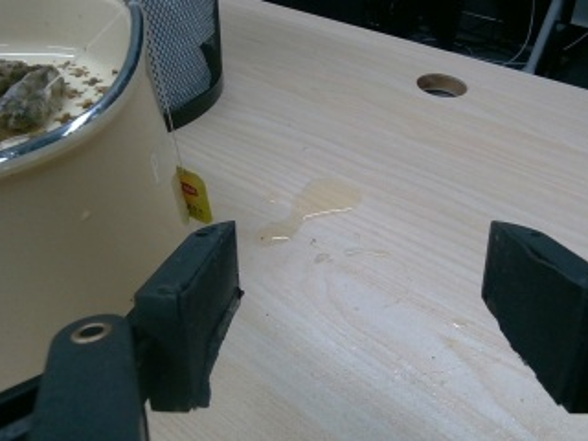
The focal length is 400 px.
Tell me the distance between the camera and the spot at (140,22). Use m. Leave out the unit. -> 0.145
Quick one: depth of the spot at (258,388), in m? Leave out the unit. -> 0.182
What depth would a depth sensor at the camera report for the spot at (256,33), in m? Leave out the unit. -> 0.473
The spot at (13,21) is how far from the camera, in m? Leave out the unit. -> 0.181
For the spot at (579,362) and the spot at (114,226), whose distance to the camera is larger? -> spot at (114,226)
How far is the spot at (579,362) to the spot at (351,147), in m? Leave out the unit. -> 0.258
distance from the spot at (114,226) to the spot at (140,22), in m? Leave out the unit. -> 0.075
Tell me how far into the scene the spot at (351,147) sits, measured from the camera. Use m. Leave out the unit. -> 0.310
